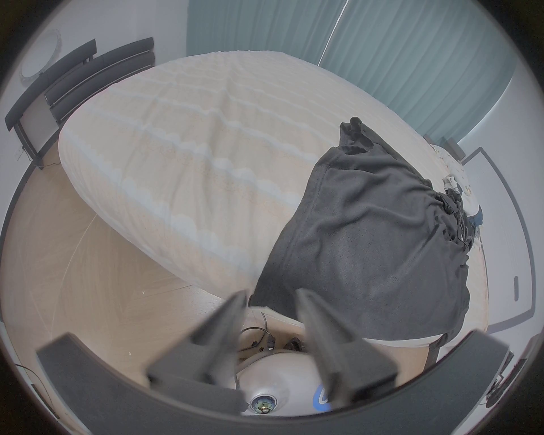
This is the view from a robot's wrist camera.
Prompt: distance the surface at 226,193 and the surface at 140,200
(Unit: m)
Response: 0.087 m.

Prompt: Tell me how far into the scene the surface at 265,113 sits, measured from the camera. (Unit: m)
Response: 0.212 m.

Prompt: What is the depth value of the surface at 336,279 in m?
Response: 0.123 m.

